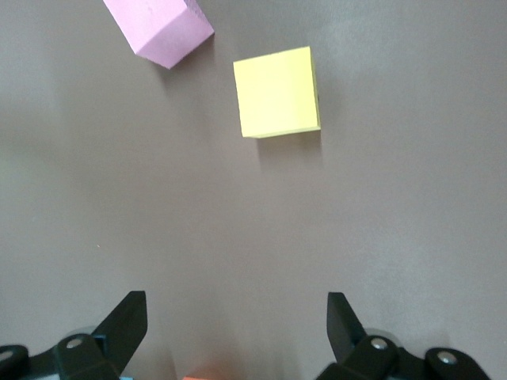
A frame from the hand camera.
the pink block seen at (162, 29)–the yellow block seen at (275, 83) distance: 11 centimeters
